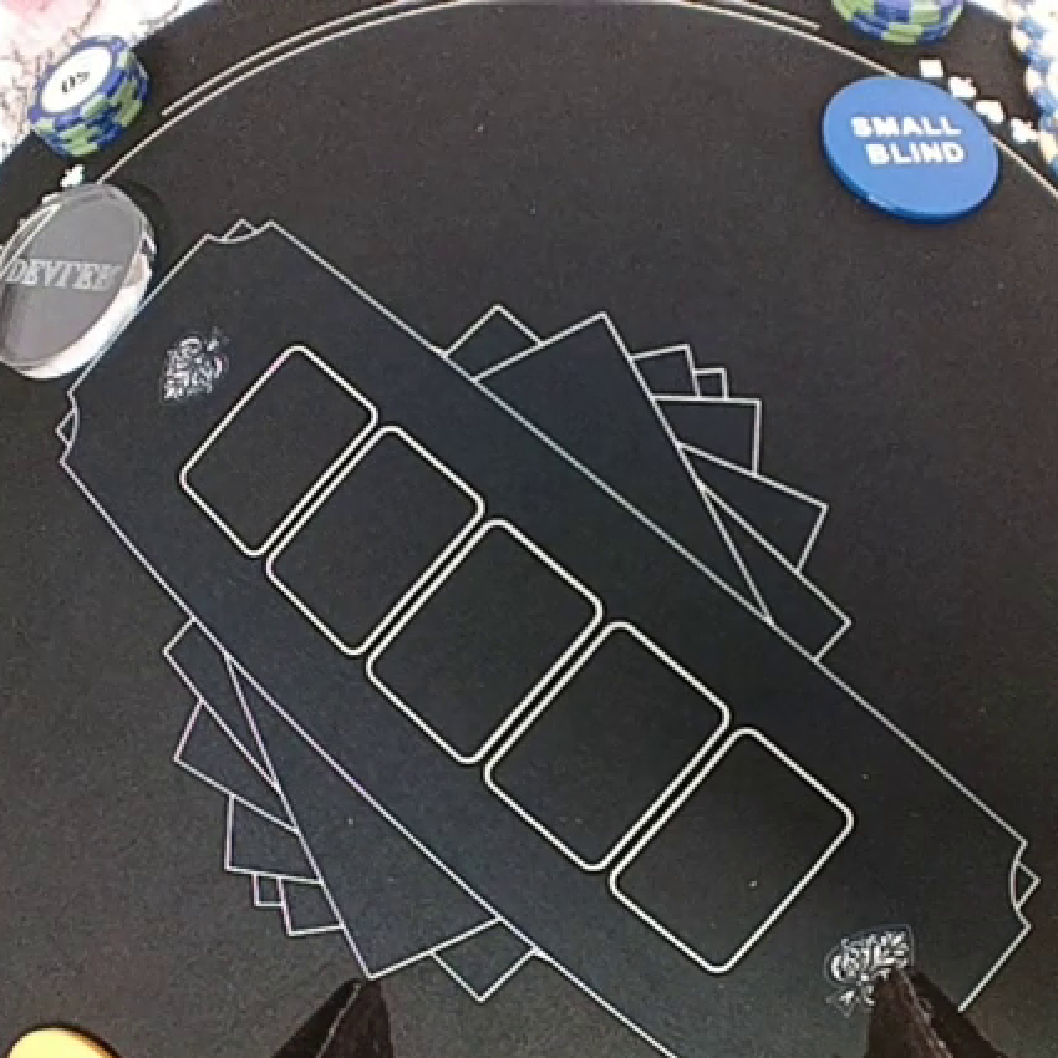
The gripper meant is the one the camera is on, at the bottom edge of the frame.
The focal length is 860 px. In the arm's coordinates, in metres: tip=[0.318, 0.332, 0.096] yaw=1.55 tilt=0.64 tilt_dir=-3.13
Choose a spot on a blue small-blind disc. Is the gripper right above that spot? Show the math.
Blue small-blind disc: at (907, 148)
Going straight down, the gripper lands at: (639, 905)
Gap right in the picture ≈ 0.073 m
Gap up in the picture ≈ 0.186 m
Picture right, in the arm's axes = (cos(yaw), sin(yaw)) = (cos(1.55), sin(1.55)) = (0.021, 1.000)
Picture up, in the arm's axes = (-sin(yaw), cos(yaw)) = (-1.000, 0.021)
Move = gap right · picture right + gap up · picture up = 0.073 · (0.021, 1.000) + 0.186 · (-1.000, 0.021) = (-0.184, 0.077) m
New position = tip + move = (0.318, 0.332) + (-0.184, 0.077) = (0.134, 0.409) m
Length of the move = √((-0.184)² + 0.077²) = 0.199 m
Lined up (within 0.02 m)? 0.199 ≥ 0.02, so no
